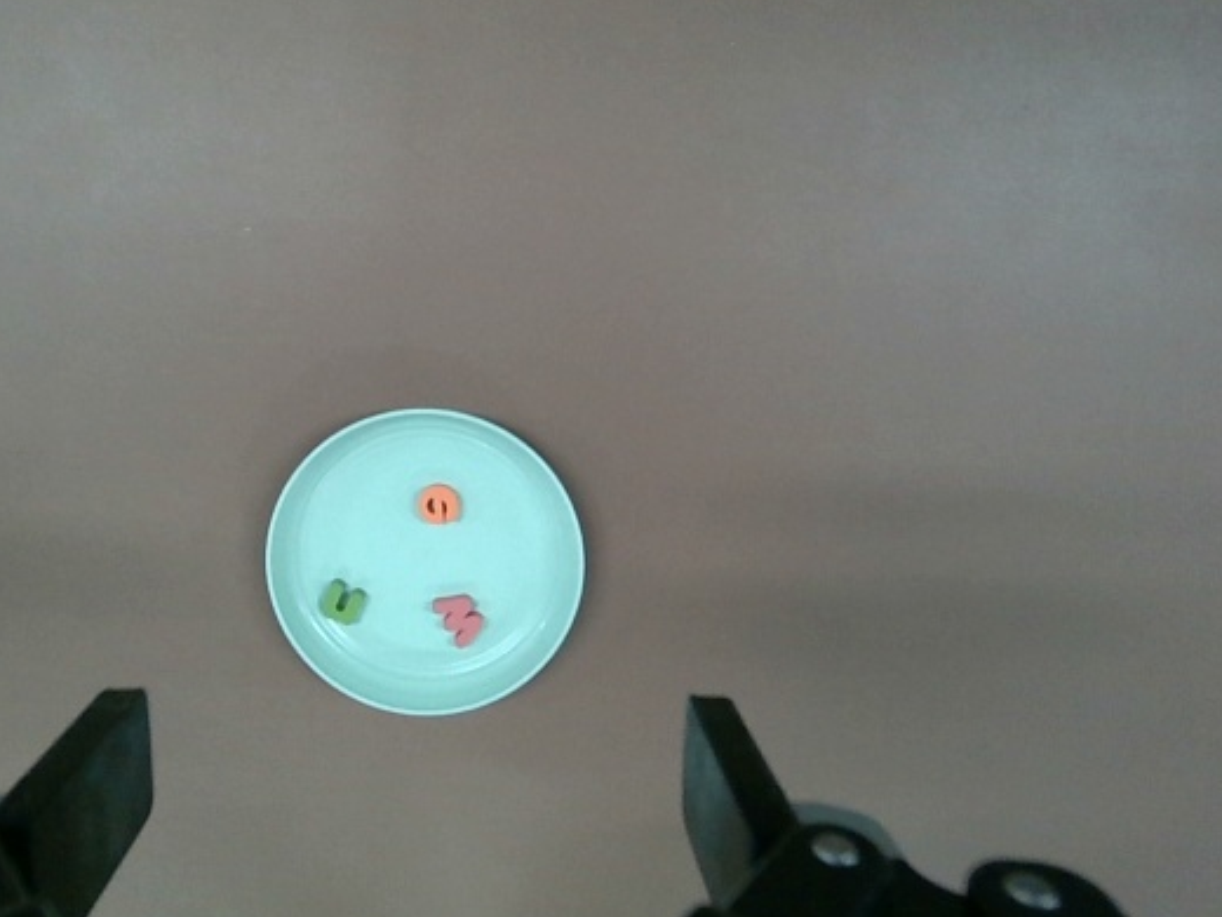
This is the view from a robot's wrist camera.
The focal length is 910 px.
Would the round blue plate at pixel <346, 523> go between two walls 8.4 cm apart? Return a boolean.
False
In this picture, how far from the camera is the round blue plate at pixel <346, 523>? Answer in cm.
58.3 cm.
